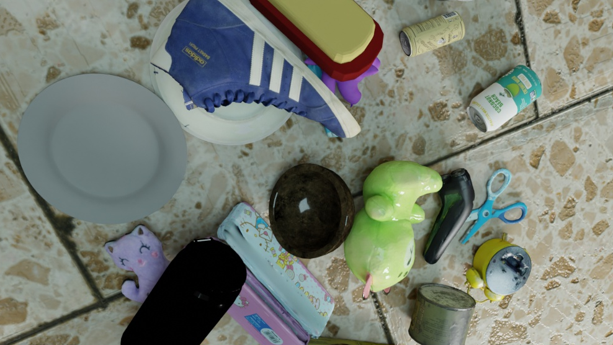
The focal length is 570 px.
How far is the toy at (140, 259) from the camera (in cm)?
71.6
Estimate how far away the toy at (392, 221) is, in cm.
78.0
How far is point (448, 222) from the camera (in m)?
0.82
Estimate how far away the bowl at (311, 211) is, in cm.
74.7
